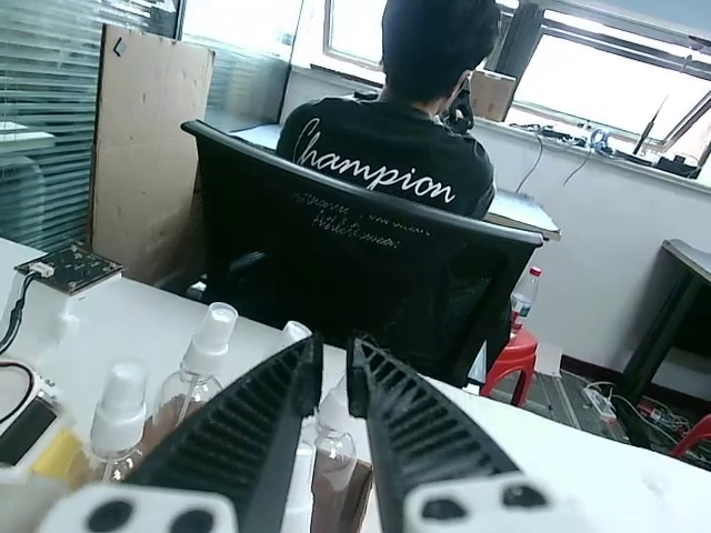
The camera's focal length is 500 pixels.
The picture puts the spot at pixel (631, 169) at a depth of 1.96 metres.
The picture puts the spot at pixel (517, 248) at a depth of 0.61 metres.
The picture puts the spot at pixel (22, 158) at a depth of 1.10 metres.
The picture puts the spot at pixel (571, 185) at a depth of 2.04 metres.
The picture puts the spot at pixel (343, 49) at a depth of 2.25 metres.
